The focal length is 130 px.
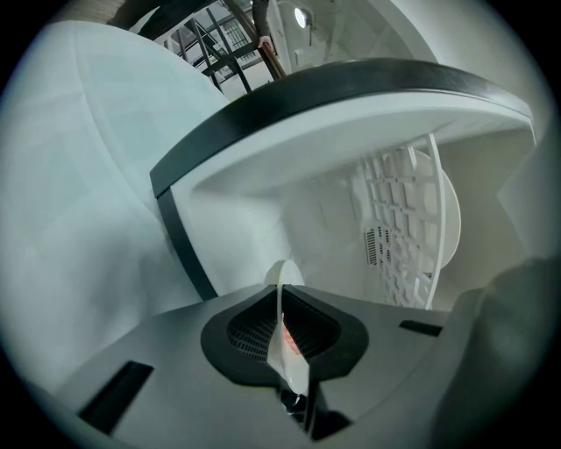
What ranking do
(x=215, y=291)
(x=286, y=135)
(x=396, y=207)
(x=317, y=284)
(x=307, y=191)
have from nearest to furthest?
(x=286, y=135), (x=215, y=291), (x=396, y=207), (x=307, y=191), (x=317, y=284)

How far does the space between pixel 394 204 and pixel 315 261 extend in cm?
19.1

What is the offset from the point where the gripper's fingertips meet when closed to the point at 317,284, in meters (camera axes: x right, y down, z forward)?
(0.083, 0.095, 0.179)

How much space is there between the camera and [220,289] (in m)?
0.087

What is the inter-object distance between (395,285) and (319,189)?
222 mm

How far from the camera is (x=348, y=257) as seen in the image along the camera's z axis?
0.864ft

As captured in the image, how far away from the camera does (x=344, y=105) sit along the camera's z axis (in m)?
0.048

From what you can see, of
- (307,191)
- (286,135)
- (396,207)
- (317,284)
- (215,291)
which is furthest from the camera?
(317,284)

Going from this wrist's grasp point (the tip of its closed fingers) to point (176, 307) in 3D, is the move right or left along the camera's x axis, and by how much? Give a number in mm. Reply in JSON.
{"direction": "left", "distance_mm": 88}

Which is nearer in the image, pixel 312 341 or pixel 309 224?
pixel 312 341

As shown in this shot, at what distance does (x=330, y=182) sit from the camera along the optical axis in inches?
9.22

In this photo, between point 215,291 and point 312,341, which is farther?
point 215,291

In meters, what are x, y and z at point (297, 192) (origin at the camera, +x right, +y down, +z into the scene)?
(0.035, -0.056, 0.249)

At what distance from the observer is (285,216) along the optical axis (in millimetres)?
251

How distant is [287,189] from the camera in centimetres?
24.9

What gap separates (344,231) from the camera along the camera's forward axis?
9.94 inches

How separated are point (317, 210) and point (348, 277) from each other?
0.576 ft

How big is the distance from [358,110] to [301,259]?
0.269m

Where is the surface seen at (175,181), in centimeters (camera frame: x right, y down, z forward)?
(-6.6, -2.6, 7.0)

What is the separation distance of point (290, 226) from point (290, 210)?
0.032 m

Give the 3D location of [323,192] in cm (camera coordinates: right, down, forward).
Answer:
(8.5, -5.6, 24.1)

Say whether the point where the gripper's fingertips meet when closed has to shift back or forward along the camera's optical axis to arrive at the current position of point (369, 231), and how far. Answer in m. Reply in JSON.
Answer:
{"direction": "forward", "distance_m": 0.131}

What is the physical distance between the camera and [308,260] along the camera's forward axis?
0.916 feet

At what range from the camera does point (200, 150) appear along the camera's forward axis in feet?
0.207

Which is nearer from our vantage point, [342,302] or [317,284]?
[342,302]

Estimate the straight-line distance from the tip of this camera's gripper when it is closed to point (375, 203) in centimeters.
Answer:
20.1
